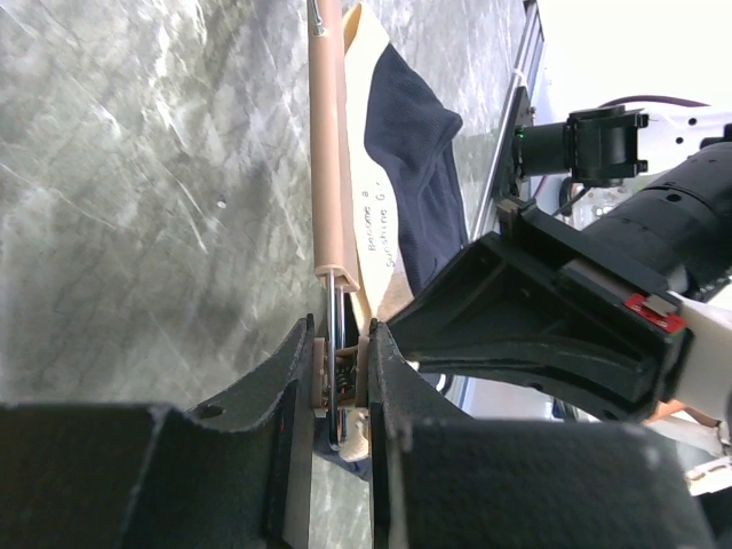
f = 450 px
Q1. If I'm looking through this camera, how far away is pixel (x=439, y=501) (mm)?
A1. About 30 mm.

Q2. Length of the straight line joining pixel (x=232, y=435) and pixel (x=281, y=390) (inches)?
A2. About 1.7 in.

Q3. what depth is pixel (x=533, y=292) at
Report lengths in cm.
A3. About 20.0 cm.

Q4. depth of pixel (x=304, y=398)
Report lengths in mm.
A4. About 91 mm.

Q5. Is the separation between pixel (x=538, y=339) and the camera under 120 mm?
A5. No.

